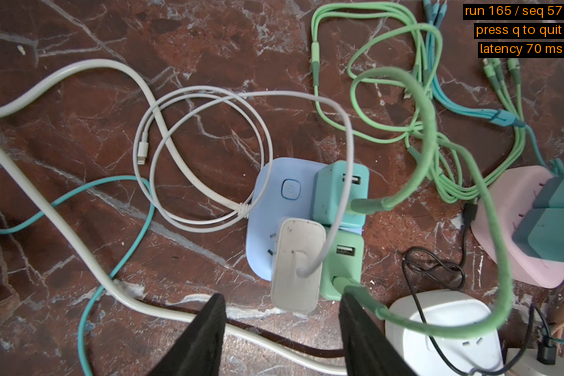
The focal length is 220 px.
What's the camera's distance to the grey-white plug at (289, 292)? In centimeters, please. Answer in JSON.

{"result_cm": 11.5}

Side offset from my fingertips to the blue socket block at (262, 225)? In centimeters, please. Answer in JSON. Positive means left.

{"left_cm": 1.5}

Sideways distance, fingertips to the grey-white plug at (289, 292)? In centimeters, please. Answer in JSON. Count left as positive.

{"left_cm": -0.5}

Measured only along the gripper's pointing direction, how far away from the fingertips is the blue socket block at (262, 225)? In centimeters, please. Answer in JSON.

{"result_cm": 8.1}

